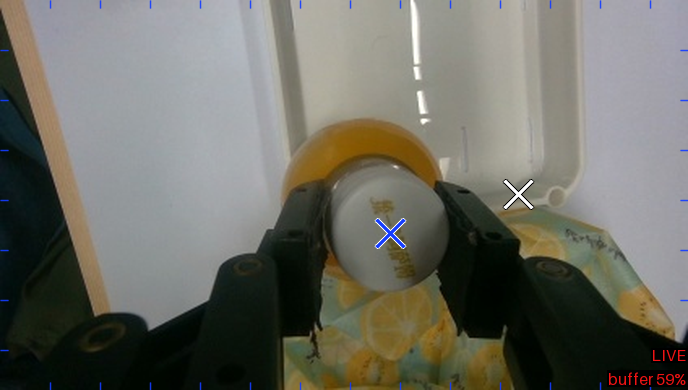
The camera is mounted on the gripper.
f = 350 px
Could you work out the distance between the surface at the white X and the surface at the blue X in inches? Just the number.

8.3

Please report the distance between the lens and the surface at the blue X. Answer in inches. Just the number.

3.5

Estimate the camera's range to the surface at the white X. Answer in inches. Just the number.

10.4

